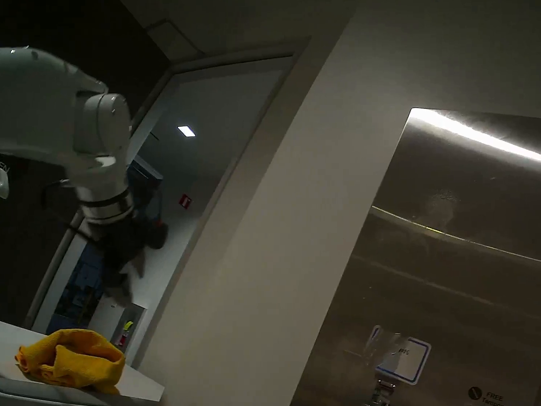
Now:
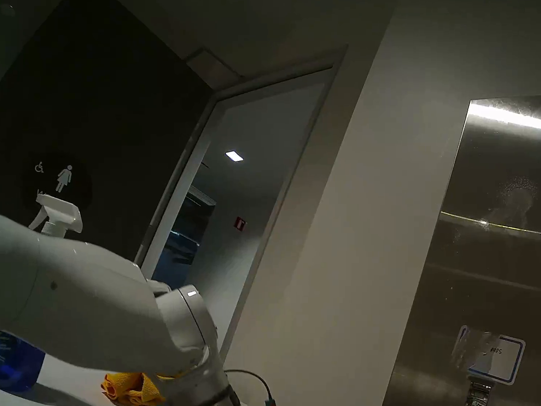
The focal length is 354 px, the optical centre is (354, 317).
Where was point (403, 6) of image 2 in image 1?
[366, 5]
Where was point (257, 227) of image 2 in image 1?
[199, 207]
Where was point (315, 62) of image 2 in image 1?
[276, 47]
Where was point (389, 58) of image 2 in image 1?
[344, 55]
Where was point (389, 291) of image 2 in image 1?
[314, 285]
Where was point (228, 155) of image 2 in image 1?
[180, 129]
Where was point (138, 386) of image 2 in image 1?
[50, 361]
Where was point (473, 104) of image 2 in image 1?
[414, 112]
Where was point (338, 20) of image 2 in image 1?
[305, 10]
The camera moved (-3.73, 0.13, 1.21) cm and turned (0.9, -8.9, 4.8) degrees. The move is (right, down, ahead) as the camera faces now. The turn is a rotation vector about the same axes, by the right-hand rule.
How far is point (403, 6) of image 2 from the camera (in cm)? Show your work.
In image 1: (366, 5)
Lens distortion: too large to triangulate
Estimated depth ≈ 84.1 cm
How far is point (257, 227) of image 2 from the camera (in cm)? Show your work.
In image 1: (199, 207)
Lens distortion: small
Without the rotation = (199, 207) rotated by (-0.9, 8.9, -4.8) degrees = (254, 229)
Disparity in x = 254 − 257 = -3 px, too small to triangulate
Estimated depth ≈ 369.2 cm
